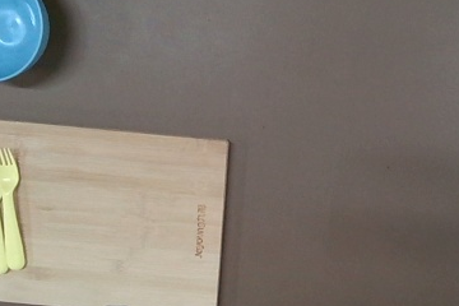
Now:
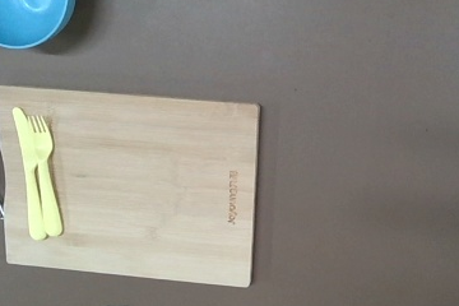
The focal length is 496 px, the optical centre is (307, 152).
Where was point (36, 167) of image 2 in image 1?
[0, 200]
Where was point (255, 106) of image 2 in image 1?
[224, 142]
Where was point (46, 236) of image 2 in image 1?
[7, 270]
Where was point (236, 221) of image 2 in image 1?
[203, 254]
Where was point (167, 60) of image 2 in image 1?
[139, 96]
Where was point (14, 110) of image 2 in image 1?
out of view
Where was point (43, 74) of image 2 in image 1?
[12, 107]
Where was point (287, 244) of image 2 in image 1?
[253, 276]
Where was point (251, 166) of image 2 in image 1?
[219, 200]
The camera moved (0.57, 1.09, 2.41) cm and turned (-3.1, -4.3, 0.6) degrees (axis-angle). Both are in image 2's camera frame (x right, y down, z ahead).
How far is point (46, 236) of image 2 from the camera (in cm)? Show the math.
In image 1: (7, 270)
Lens distortion: small
With the camera's turn undone = (7, 270) rotated by (3.1, 4.3, -0.6) degrees = (60, 241)
Shift in x = 60 − 46 = 14 px
Pixels from centre = 60 − 307 = -247 px
Depth = (focal length × move right − pixels from centre × move ahead) / shift = (496 × 0.57 − (-247) × 2.41) / 14 = (282.72 − (-595.27)) / 14 = 877.99 / 14 = 62.7 cm
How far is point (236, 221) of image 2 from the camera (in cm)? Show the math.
In image 1: (203, 254)
Lens distortion: small
With the camera's turn undone = (203, 254) rotated by (3.1, 4.3, -0.6) degrees = (243, 226)
Shift in x = 243 − 236 = 7 px, too small to triangulate
Estimated depth ≈ 62.4 cm
